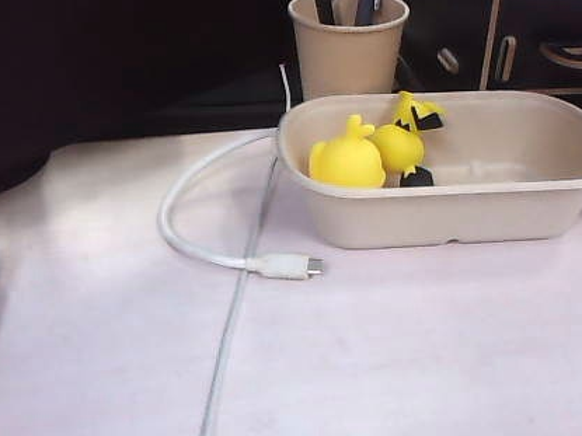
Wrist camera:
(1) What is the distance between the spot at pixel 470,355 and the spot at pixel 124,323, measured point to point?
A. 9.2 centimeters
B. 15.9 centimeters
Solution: B.
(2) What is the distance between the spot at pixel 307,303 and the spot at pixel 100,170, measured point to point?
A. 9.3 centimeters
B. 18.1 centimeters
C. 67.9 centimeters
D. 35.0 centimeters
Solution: B.
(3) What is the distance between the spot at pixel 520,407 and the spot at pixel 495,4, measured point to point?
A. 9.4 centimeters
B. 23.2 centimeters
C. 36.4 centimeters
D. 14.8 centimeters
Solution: B.
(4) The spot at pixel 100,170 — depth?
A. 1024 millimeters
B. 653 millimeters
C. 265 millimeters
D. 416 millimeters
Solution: D.
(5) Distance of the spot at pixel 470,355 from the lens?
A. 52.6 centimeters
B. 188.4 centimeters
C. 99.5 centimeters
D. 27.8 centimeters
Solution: D.
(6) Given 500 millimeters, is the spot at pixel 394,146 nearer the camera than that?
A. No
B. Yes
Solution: B.
